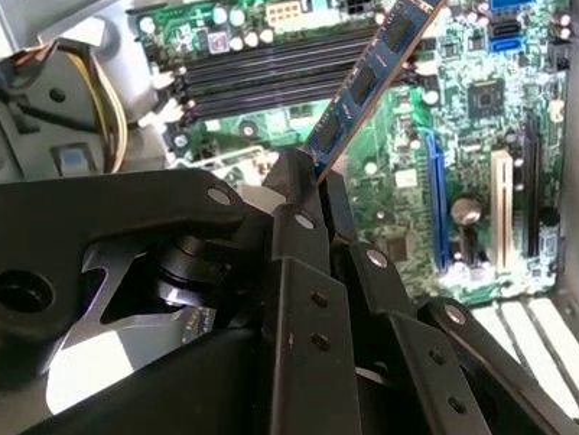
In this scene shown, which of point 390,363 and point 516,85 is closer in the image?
point 390,363

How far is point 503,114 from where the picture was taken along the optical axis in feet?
1.16

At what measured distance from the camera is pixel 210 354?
79 millimetres

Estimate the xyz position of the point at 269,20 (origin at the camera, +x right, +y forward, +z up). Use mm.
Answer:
(-11, 315, 109)

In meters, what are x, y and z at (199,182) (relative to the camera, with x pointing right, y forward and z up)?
(-0.017, 0.110, 0.007)

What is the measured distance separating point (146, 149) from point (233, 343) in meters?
0.31

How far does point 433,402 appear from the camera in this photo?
0.267 feet

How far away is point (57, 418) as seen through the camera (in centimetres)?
6.3

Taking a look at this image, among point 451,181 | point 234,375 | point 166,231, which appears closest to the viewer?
point 234,375

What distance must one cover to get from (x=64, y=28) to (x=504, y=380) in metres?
0.20

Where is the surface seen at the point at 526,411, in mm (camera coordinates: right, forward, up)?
(40, 97, -33)

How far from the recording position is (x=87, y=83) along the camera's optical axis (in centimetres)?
34.8

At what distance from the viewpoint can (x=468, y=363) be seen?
0.11m

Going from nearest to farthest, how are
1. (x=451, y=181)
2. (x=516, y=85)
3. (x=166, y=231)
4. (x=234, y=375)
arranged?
(x=234, y=375) < (x=166, y=231) < (x=516, y=85) < (x=451, y=181)

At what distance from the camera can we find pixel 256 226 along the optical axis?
11.6cm

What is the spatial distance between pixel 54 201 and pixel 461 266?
0.36 m

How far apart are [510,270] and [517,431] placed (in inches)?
13.23

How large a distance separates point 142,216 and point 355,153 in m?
0.28

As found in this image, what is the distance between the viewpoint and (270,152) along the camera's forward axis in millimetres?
362

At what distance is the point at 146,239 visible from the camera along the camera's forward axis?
0.10m

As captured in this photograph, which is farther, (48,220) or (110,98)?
(110,98)

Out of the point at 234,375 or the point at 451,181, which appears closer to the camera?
the point at 234,375
